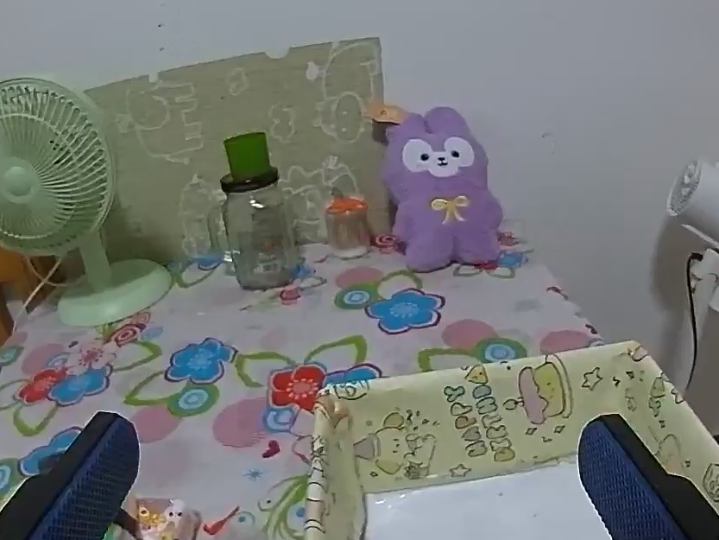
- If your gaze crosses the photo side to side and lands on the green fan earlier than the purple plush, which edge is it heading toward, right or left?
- right
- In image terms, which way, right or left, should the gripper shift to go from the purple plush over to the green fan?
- left
